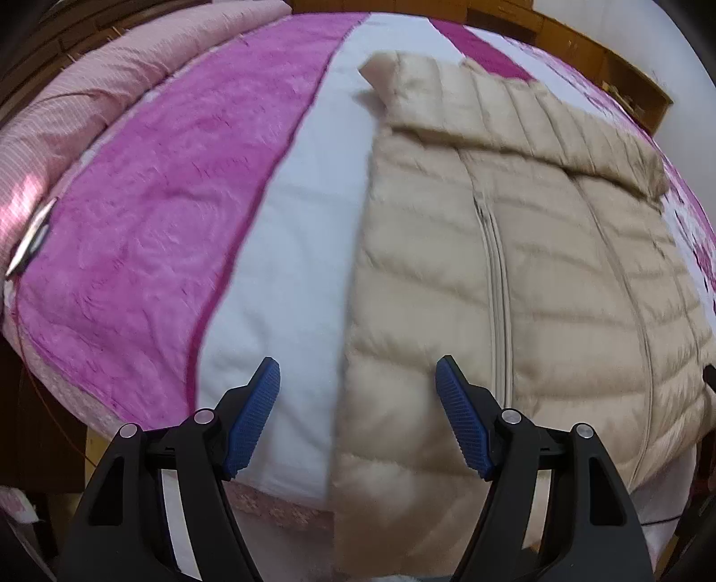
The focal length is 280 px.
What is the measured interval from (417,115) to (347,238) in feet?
0.453

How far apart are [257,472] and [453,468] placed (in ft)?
0.323

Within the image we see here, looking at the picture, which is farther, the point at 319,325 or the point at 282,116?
the point at 282,116

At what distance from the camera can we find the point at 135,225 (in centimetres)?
18.9

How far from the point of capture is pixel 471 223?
169 mm

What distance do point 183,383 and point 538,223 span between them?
0.260 metres

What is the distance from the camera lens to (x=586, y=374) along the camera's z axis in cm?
11.2

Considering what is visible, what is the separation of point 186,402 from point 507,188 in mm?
271

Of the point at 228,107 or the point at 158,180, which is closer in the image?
the point at 158,180

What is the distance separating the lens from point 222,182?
0.209 m

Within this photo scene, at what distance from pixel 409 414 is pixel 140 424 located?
16.3 centimetres

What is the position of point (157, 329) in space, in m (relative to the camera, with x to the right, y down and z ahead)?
(-0.127, 0.023, 0.143)

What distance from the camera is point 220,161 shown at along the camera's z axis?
228mm

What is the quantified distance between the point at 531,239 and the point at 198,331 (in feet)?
0.731

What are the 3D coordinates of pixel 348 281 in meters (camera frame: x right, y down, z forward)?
(-0.004, -0.007, 0.165)

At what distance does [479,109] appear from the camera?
21.6 centimetres

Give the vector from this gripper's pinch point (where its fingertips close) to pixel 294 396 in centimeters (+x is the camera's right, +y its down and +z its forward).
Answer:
(-3.1, 1.8, 0.3)

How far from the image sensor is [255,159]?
0.225 m

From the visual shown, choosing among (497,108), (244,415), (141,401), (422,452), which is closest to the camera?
(244,415)

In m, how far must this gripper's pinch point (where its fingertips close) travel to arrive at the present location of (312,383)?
0.026

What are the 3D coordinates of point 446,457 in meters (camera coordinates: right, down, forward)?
(0.040, 0.073, 0.103)

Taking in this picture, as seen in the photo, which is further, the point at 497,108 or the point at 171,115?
the point at 171,115

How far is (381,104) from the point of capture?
0.928 ft

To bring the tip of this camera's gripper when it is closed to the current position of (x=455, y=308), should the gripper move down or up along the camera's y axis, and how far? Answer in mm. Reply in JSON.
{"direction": "up", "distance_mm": 27}

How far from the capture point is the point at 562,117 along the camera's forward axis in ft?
0.692

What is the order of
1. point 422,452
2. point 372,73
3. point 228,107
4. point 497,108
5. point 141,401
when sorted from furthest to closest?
point 228,107 > point 372,73 > point 497,108 > point 141,401 > point 422,452

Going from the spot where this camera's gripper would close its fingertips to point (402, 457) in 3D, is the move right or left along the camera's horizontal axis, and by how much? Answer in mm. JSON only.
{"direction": "right", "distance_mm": 21}
